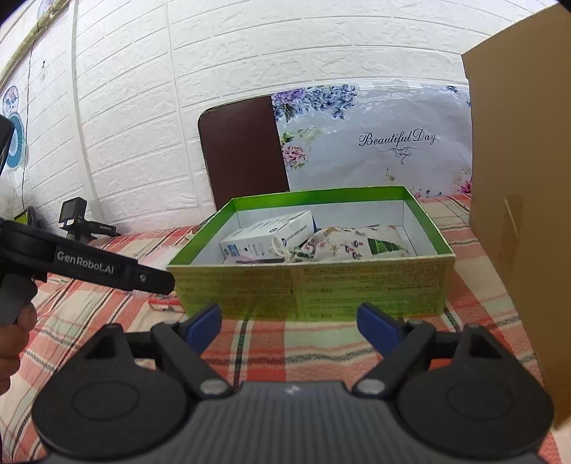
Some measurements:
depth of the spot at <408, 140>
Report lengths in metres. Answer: I'd estimate 0.474m.
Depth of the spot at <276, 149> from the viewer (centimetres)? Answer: The depth is 50.3cm.
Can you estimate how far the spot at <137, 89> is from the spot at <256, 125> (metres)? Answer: The distance is about 0.321m.
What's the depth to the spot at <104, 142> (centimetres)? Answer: Somewhere near 52.1cm.
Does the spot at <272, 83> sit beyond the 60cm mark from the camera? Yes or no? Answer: no
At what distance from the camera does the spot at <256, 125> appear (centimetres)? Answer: About 48.5cm from the camera.
